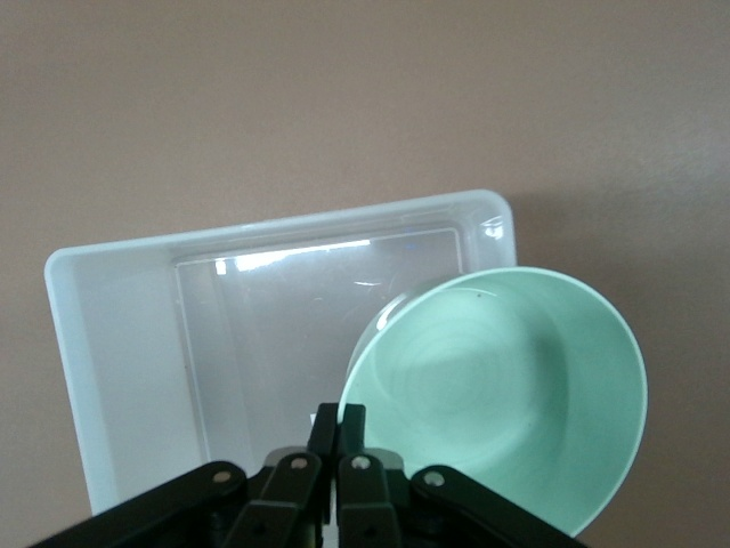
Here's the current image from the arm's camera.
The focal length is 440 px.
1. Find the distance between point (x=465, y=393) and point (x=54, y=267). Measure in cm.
approx. 21.0 cm
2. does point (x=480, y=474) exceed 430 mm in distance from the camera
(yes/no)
no
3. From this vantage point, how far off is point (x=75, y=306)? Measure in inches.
approx. 9.1 in
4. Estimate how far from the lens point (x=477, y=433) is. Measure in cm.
approx. 19.9 cm
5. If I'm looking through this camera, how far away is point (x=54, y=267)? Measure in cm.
approx. 21.9 cm
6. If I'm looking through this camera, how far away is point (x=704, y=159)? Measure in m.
approx. 0.287 m
